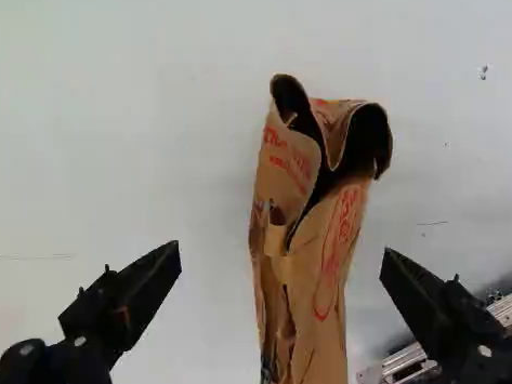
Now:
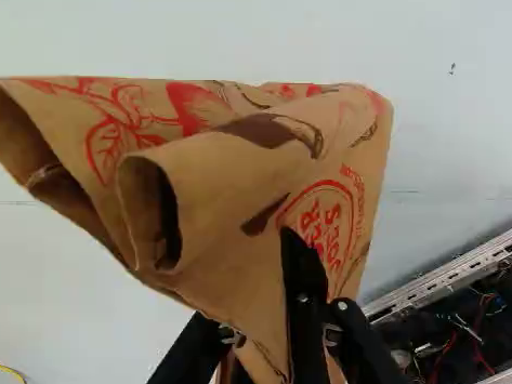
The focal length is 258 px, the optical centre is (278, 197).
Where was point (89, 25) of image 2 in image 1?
[27, 46]
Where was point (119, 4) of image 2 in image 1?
[60, 18]
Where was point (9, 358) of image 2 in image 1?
out of view
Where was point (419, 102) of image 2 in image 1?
[445, 116]
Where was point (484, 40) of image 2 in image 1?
out of view
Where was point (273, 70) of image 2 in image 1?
[259, 87]
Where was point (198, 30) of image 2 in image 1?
[161, 43]
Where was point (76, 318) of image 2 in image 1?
hidden
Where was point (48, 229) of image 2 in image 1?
[13, 284]
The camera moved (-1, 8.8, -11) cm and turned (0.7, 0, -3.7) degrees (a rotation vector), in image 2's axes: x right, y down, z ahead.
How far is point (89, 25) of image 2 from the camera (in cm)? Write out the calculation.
In image 1: (27, 46)
Lens distortion: too large to triangulate
Depth by eye ≈ 55.3 cm
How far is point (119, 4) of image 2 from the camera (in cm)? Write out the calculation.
In image 1: (60, 18)
Lens distortion: too large to triangulate
Depth by eye ≈ 53.4 cm
